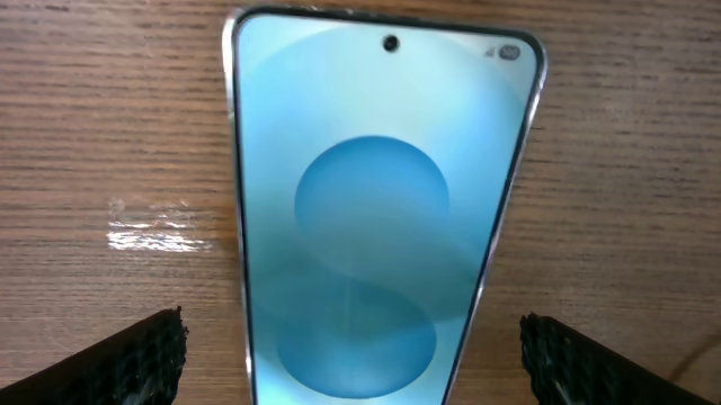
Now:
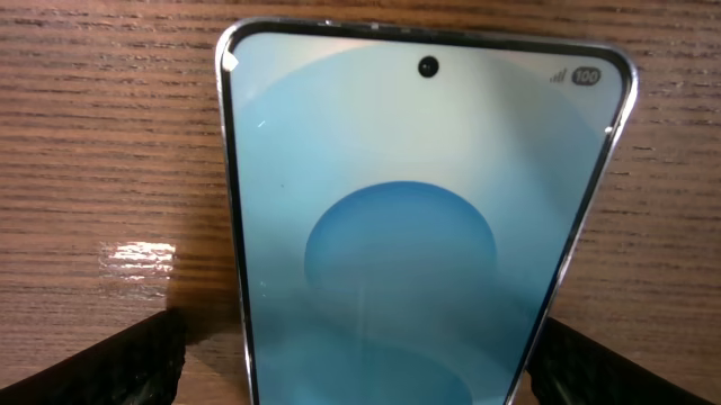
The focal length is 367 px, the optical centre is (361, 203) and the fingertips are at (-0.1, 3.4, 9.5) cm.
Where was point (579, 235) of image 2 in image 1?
[513, 183]
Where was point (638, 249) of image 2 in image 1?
[560, 193]
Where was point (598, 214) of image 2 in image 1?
[525, 163]
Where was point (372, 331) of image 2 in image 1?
[345, 269]
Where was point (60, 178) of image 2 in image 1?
[78, 140]
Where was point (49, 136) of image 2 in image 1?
[70, 103]
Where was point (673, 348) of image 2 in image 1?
[598, 283]
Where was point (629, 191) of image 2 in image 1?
[546, 143]
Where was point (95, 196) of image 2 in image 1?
[107, 155]
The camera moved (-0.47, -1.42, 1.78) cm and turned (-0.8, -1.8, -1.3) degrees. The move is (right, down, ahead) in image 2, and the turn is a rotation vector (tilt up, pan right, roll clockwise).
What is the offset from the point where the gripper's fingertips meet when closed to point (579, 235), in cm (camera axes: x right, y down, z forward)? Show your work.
Same point in image 1: (513, 183)
Lens distortion: small
Corrected for the turn = (513, 183) rotated by (0.8, 1.8, 1.3) degrees = (527, 181)
Disparity in y = 181 - 235 = -54 px
Pixels from centre = 181 - 203 = -22 px
Depth = (focal length * move down - pixels from centre * move ahead) / disparity = (367 * (-1.42) - (-22) * 1.78) / (-54) = (-521.14 - (-39.16)) / (-54) = -481.98 / (-54) = 8.9 cm
Right of the camera = (x - centre x) * depth / focal length = (579 - 361) * 8.9 / 367 = 5.3 cm
Down from the camera = (y - centre y) * depth / focal length = (235 - 203) * 8.9 / 367 = 0.8 cm
From the fingertips = (right, down, depth) - fingertips = (5.3, 0.8, 8.9) - (-0.1, 3.4, 9.5) = (5.4, -2.6, -0.6) cm
Is that point where the fingertips would close? no
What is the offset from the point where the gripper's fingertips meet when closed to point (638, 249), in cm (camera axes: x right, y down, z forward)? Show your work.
Same point in image 1: (560, 193)
Lens distortion: small
Corrected for the turn = (560, 193) rotated by (0.8, 1.8, 1.3) degrees = (576, 192)
Disparity in x = 576 - 638 = -62 px
Pixels from centre = 576 - 361 = 215 px
Depth = (focal length * move right - pixels from centre * move ahead) / disparity = (367 * (-0.47) - 215 * 1.78) / (-62) = (-172.49 - 382.7) / (-62) = -555.19 / (-62) = 9.0 cm
Right of the camera = (x - centre x) * depth / focal length = (638 - 361) * 9.0 / 367 = 6.8 cm
Down from the camera = (y - centre y) * depth / focal length = (249 - 203) * 9.0 / 367 = 1.1 cm
From the fingertips = (right, down, depth) - fingertips = (6.8, 1.1, 9.0) - (-0.1, 3.4, 9.5) = (6.9, -2.3, -0.5) cm
Is that point where the fingertips would close? no
